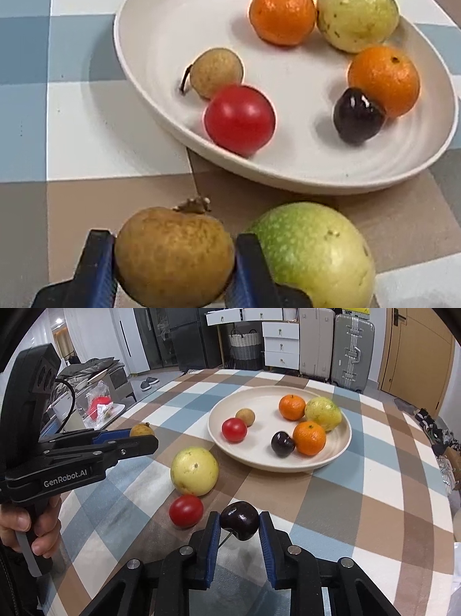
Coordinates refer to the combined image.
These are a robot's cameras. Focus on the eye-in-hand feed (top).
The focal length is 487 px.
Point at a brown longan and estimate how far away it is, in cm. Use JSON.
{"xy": [176, 269], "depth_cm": 9.3}
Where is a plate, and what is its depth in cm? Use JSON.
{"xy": [180, 20], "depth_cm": 32.9}
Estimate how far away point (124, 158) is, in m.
0.253
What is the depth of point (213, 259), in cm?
9.6
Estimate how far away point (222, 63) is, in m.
0.266
